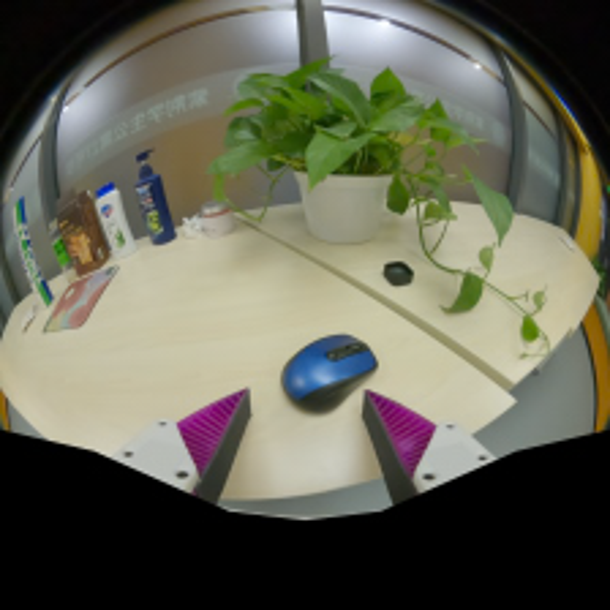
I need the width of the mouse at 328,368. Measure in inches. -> 2.1 in
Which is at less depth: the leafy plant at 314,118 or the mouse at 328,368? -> the mouse
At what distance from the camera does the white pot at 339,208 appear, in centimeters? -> 36.3 cm
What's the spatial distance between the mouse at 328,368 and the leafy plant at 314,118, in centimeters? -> 33.3 cm
